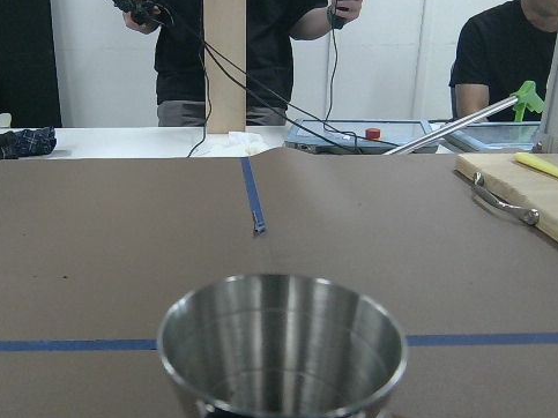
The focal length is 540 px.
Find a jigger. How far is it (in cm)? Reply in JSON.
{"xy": [284, 364], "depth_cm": 13.2}
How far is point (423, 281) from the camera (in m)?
0.368
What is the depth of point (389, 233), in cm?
44.5
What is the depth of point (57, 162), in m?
0.666
